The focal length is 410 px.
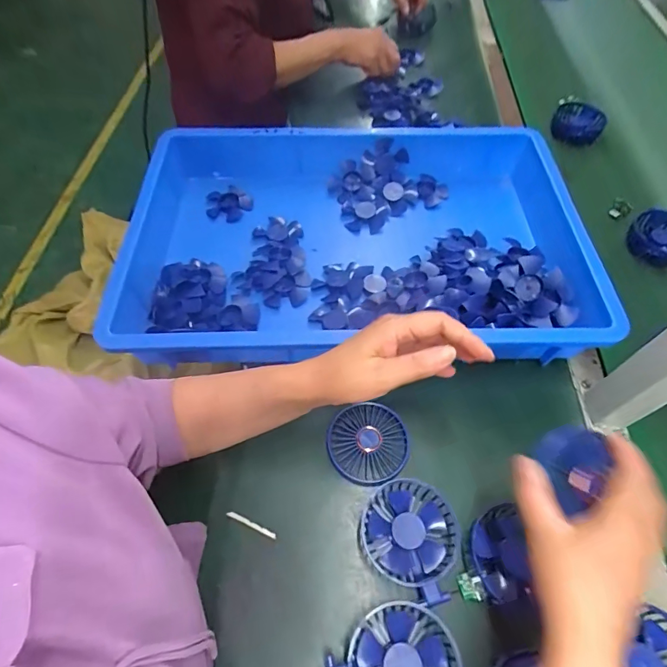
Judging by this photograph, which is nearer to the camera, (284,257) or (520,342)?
(520,342)

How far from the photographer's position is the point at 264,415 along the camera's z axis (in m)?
0.37

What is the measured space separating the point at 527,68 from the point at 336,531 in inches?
51.99

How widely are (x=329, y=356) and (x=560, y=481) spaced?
0.668 ft

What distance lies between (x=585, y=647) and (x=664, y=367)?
0.23m

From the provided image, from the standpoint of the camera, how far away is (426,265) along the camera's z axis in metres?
0.53

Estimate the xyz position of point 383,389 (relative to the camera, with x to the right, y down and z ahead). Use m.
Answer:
(0.039, 0.043, 0.318)

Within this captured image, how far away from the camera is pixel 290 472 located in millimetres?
436

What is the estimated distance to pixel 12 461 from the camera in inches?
8.26

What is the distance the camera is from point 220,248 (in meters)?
0.57

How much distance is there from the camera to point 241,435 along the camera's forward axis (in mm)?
388

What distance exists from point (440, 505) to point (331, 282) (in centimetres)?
29.3

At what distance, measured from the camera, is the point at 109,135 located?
1.57 m

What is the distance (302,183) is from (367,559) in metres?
0.51

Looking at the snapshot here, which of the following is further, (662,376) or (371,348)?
(662,376)

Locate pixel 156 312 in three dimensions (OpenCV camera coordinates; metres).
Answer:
(-0.212, -0.026, 0.495)

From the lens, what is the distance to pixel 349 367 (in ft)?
1.05

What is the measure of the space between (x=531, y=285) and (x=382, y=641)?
0.40 meters

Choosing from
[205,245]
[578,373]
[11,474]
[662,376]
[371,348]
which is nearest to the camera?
[11,474]

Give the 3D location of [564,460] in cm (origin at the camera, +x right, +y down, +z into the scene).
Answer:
(17.7, 9.7, 31.5)

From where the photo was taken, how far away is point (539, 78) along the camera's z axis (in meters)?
1.15

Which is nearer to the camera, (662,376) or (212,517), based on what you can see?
(662,376)

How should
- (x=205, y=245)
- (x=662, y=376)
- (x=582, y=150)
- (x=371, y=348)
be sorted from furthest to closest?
1. (x=582, y=150)
2. (x=205, y=245)
3. (x=662, y=376)
4. (x=371, y=348)
